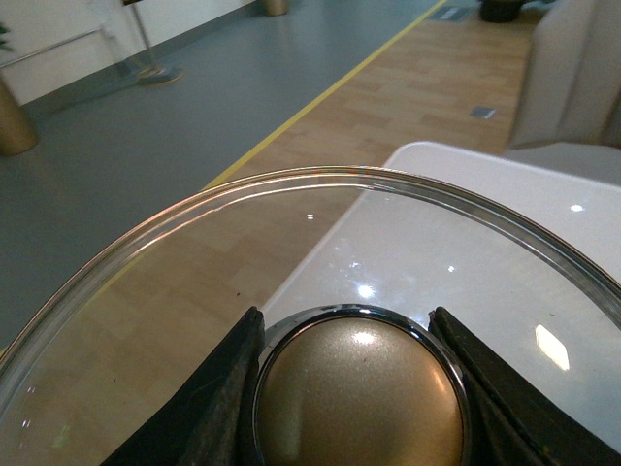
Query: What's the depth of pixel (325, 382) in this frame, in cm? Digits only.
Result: 7.6
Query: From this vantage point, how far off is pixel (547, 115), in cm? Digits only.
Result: 106.8
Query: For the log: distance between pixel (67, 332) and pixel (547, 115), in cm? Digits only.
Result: 125.0
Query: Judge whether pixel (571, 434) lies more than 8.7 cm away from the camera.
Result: No
